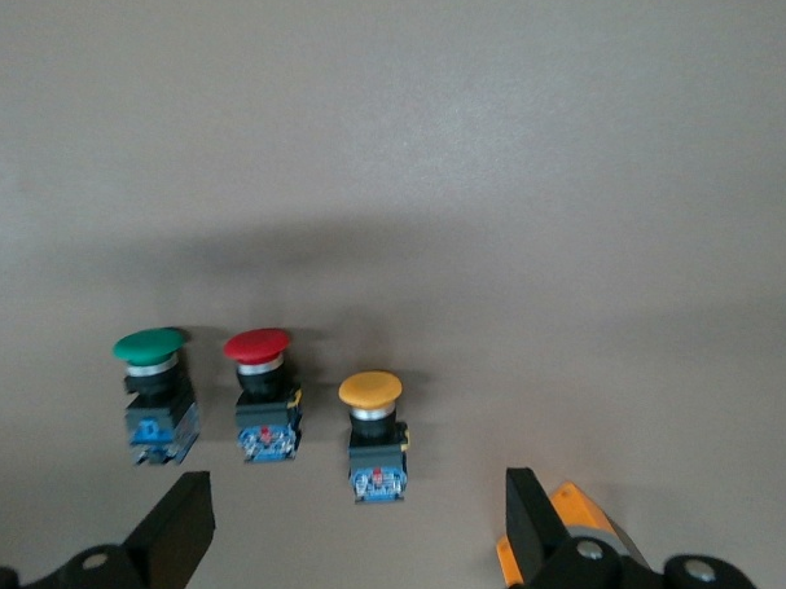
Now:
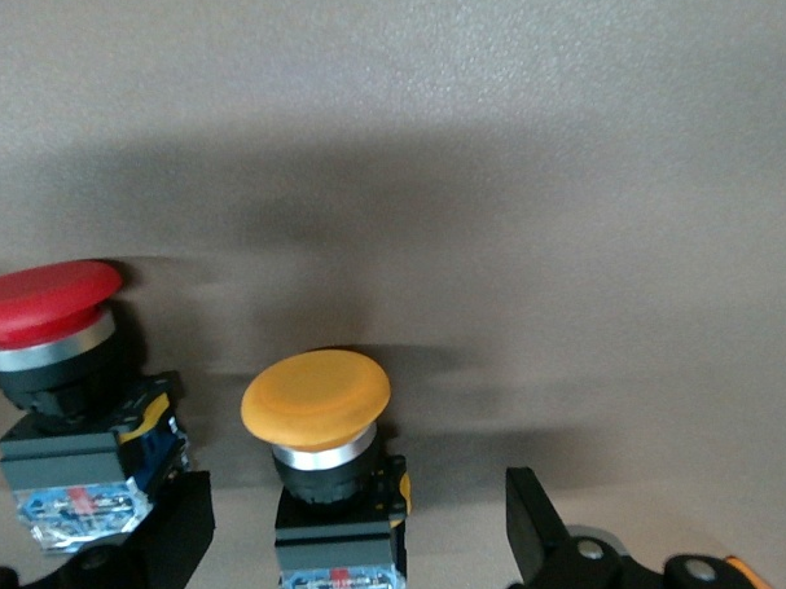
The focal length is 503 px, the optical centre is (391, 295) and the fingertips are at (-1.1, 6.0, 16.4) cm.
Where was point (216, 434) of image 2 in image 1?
[317, 411]
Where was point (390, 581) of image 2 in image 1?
[399, 477]
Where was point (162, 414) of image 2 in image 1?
[299, 398]
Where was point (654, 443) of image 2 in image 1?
[525, 419]
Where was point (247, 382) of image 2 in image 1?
[336, 385]
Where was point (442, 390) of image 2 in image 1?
[424, 391]
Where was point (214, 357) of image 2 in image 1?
[319, 375]
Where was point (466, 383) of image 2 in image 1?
[435, 389]
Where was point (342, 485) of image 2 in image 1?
[380, 429]
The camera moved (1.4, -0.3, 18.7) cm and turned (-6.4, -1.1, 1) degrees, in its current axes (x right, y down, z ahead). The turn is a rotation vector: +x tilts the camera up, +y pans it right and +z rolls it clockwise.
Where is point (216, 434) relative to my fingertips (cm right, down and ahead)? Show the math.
Same point in image 1: (317, 411)
Lens distortion: small
Without the rotation = (317, 411) rotated by (6.4, 1.1, -1) degrees = (330, 354)
Parallax in x = 330 - 216 = 114 px
Pixels from centre = 330 - 391 = -61 px
Depth = (focal length * move right - pixels from centre * move ahead) / parallax = (503 * 1.4 - (-61) * 18.7) / 114 = (704.2 - (-1140.7)) / 114 = 1844.9 / 114 = 16.2 cm
Right of the camera = (x - centre x) * depth / focal length = (216 - 391) * 16.2 / 503 = -5.6 cm
Down from the camera = (y - centre y) * depth / focal length = (434 - 295) * 16.2 / 503 = 4.5 cm
From the fingertips = (right, down, depth) - fingertips = (-5.6, 4.5, 16.2) - (-1.1, 6.0, 16.4) = (-4.5, -1.5, -0.2) cm
Would closing now pinch that exact spot? maybe
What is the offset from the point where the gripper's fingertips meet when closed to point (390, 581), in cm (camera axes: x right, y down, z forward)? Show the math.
Same point in image 1: (399, 477)
Lens distortion: small
Without the rotation = (399, 477) rotated by (6.4, 1.1, -1) degrees = (411, 416)
Parallax in y = 416 - 581 = -165 px
Pixels from centre = 416 - 295 = 121 px
Depth = (focal length * move down - pixels from centre * move ahead) / parallax = (503 * (-0.3) - 121 * 18.7) / (-165) = (-150.9 - 2262.7) / (-165) = -2413.6 / (-165) = 14.6 cm
Right of the camera = (x - centre x) * depth / focal length = (390 - 391) * 14.6 / 503 = 0.0 cm
Down from the camera = (y - centre y) * depth / focal length = (581 - 295) * 14.6 / 503 = 8.3 cm
From the fingertips = (right, down, depth) - fingertips = (0.0, 8.3, 14.6) - (-1.1, 6.0, 16.4) = (1.1, 2.3, -1.8) cm
Would closing now pinch that exact spot? no
